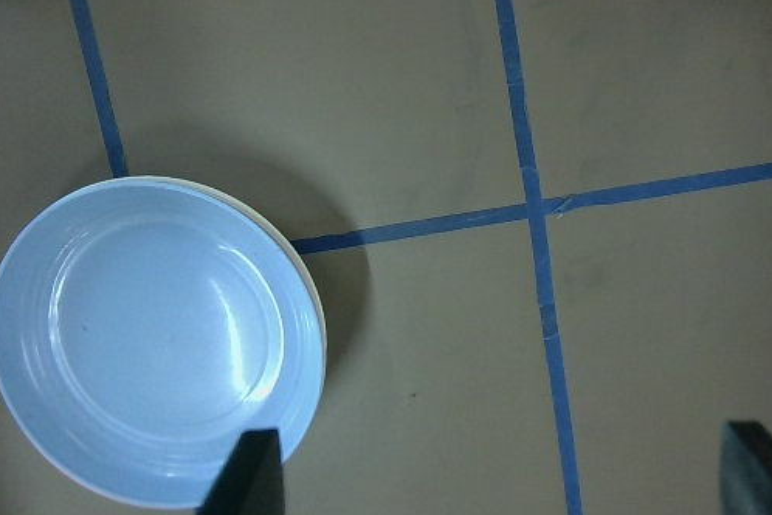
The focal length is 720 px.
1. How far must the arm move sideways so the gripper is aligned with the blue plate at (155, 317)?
left: 19.3 cm
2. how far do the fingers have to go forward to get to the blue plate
~28.6 cm
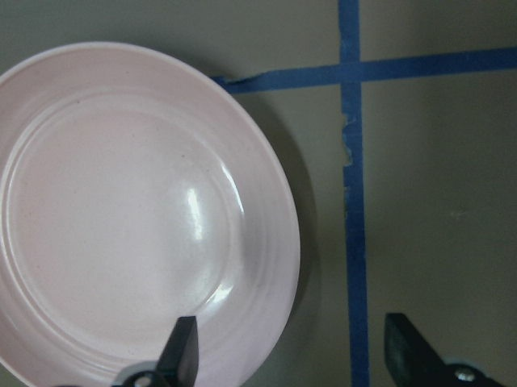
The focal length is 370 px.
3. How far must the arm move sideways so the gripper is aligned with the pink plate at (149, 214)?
left: 7.5 cm
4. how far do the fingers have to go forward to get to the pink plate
~5.4 cm
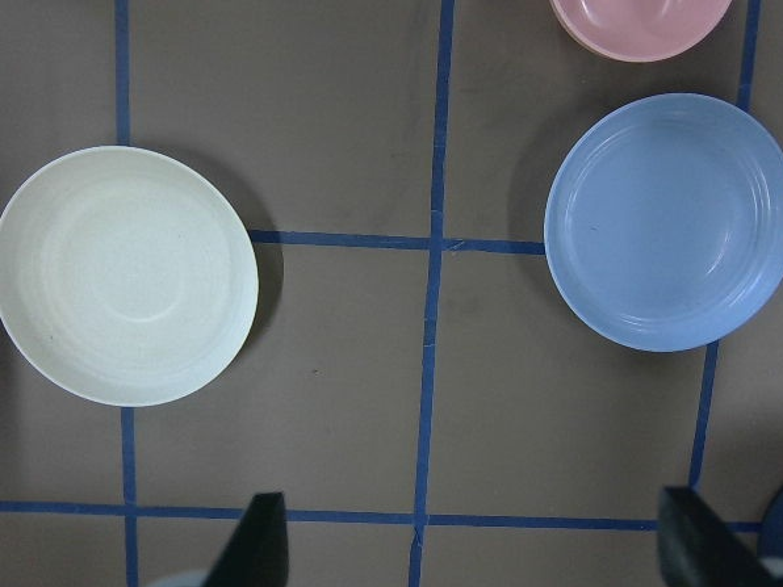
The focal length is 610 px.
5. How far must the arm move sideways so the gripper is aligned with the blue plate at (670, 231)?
right: 18.7 cm
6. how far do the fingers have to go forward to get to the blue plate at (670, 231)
~34.3 cm
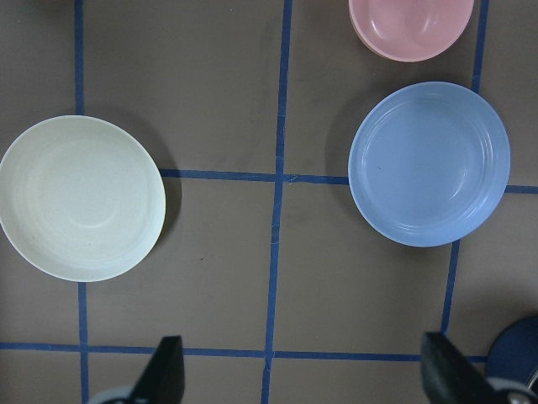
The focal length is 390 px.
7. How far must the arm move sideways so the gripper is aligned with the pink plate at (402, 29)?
right: 14.3 cm
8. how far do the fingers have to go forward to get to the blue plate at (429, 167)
~34.4 cm
